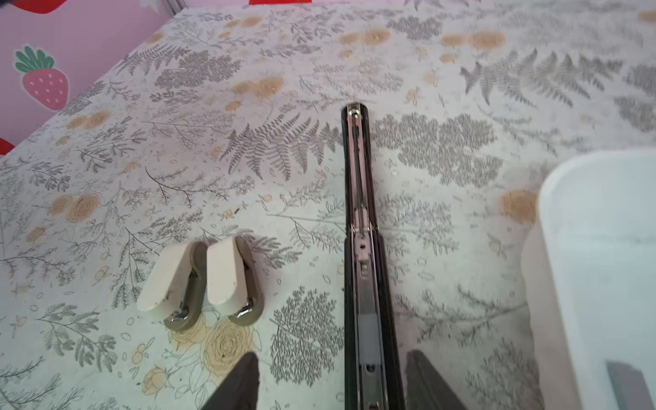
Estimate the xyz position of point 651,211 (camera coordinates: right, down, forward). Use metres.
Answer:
(0.205, 0.004, 0.171)

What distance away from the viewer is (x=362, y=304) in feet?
0.568

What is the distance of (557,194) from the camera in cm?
15.4

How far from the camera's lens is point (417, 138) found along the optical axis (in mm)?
283

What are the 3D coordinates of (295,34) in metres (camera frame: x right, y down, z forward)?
(-0.054, -0.264, 0.465)

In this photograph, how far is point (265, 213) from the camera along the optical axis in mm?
269

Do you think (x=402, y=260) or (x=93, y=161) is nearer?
(x=402, y=260)

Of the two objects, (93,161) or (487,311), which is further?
(93,161)

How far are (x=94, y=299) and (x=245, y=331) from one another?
15.7cm

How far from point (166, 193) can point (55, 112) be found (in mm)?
418

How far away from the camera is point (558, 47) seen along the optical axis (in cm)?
31.6

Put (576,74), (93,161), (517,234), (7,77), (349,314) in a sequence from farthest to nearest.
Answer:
(7,77) → (93,161) → (576,74) → (517,234) → (349,314)

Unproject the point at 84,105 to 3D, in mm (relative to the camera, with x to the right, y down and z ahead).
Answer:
(-409, -156, 475)

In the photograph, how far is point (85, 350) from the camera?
0.230 m

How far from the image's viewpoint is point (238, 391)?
0.075m

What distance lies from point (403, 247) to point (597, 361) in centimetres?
12.6

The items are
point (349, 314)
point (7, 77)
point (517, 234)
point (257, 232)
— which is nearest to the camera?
point (349, 314)

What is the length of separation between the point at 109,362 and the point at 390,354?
0.721ft

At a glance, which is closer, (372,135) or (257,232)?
(257,232)

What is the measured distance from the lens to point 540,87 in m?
0.288

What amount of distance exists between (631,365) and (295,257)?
0.720 ft

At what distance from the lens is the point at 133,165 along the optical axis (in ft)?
1.167

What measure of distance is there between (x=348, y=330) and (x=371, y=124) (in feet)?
0.685
